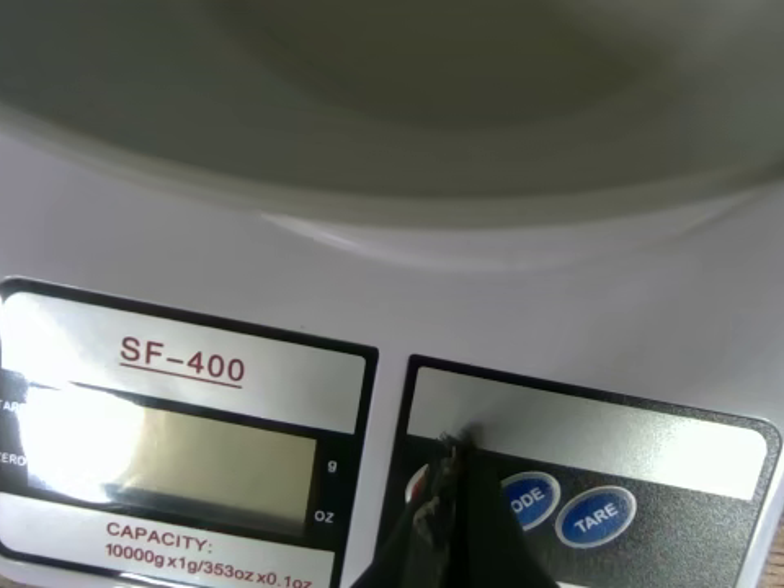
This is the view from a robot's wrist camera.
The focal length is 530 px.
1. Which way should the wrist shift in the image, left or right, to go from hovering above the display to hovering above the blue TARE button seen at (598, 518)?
Right
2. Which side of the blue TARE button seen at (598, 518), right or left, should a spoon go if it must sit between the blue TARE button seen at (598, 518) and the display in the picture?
Left
